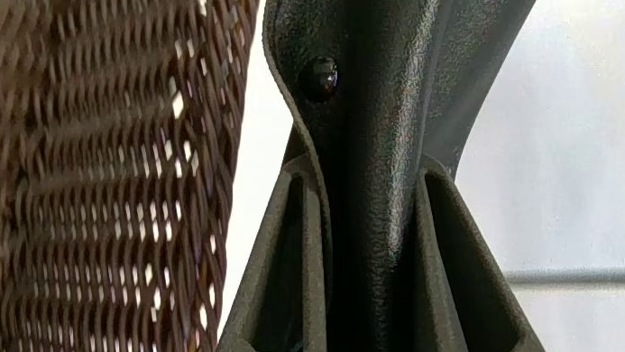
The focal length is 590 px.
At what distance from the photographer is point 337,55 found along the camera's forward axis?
106 mm

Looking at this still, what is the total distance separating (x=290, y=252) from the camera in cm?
10.2

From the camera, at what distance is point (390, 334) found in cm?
10.2

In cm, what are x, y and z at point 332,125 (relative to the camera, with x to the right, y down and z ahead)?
(0.3, -0.9, 10.6)

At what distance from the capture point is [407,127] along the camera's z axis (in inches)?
4.02

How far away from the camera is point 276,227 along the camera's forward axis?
0.102 meters

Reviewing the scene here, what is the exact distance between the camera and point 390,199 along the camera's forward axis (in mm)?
102

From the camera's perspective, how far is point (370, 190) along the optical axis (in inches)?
4.03

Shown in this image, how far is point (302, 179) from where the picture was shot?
10.9 cm

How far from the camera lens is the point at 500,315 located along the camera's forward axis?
93 millimetres
